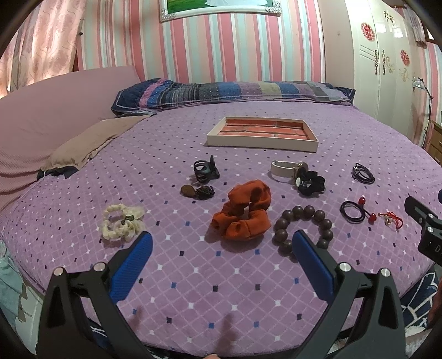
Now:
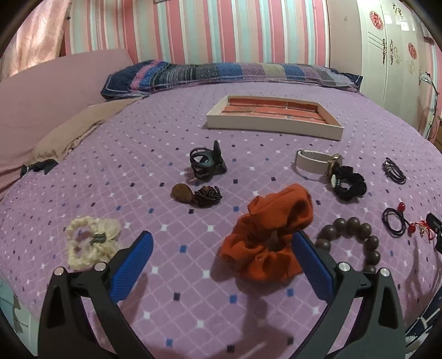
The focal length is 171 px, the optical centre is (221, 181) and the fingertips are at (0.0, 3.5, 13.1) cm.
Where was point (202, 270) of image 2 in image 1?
[199, 236]
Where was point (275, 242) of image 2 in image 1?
[246, 217]
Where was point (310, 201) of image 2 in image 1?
[268, 191]
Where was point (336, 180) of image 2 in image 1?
[300, 181]
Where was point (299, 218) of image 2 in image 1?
[259, 201]
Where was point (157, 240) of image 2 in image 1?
[170, 219]
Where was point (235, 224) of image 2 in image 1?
[222, 208]
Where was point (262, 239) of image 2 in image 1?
[237, 213]
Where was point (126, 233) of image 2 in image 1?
[148, 216]
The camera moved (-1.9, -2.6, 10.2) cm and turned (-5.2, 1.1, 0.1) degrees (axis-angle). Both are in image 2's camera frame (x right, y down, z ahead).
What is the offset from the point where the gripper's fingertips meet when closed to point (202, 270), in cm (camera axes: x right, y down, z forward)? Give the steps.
Match in image 1: (199, 236)
Lens distortion: too large to triangulate
Depth by eye ≈ 14.8 cm
Right of the camera ≈ -1.8 cm
Down from the camera ≈ 8.6 cm
Offset = (right, down, depth) - fingertips = (-1.8, 8.6, 14.8) - (0.0, 3.5, 13.1) = (-1.8, 5.1, 1.7) cm
Would closing now pinch that exact spot? no
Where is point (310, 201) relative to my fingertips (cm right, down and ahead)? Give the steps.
Match in image 1: (268, 191)
Lens distortion: too large to triangulate
Depth by eye ≈ 14.6 cm
Right of the camera ≈ 8.5 cm
Down from the camera ≈ 1.9 cm
Offset = (right, down, depth) - fingertips = (8.5, 1.9, 14.6) - (0.0, 3.5, 13.1) = (8.5, -1.6, 1.5) cm
Would closing now pinch that exact spot? no
